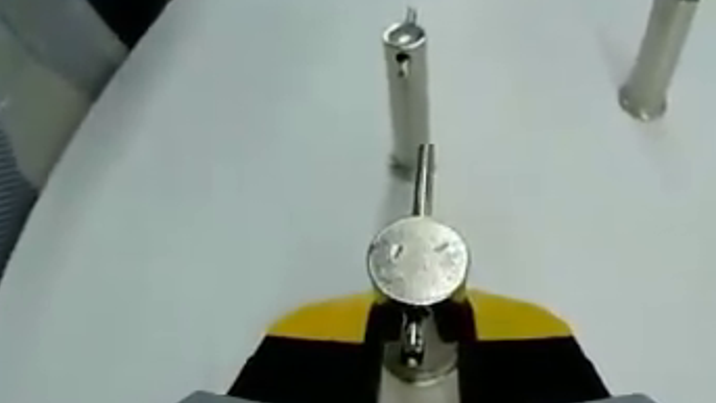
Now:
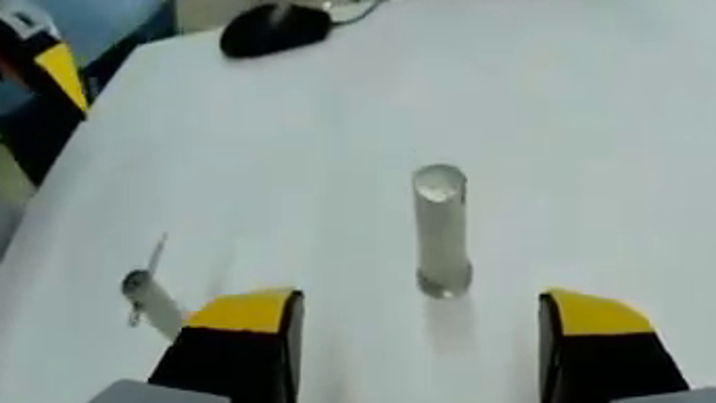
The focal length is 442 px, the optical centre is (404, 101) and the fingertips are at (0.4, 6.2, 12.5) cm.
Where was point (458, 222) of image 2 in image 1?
[675, 38]
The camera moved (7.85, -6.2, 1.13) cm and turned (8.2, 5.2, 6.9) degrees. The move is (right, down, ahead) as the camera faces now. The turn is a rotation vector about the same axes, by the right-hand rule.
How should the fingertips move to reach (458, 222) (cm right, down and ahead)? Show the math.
Match in image 1: (675, 38)
Lens distortion: too large to triangulate
Depth by eye: about 15.9 cm
Right of the camera: about 2.0 cm
Down from the camera: about 4.5 cm
From the fingertips = (right, down, depth) - fingertips = (2.0, 4.5, 15.9) - (0.4, 6.2, 12.5) = (1.6, -1.7, 3.4) cm
Would closing now pinch that exact spot? no
